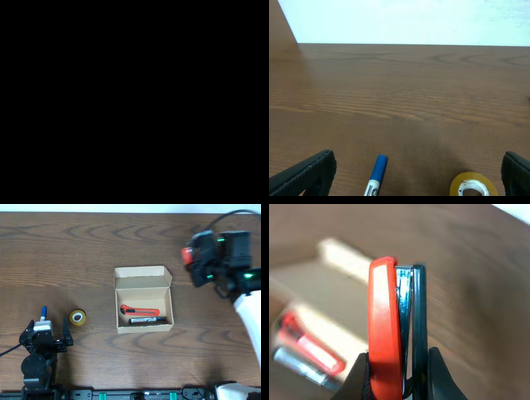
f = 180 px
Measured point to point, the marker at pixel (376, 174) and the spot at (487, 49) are 0.478 m apart.
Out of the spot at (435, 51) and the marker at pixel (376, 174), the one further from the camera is the spot at (435, 51).
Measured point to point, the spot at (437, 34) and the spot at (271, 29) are 0.532 m apart.
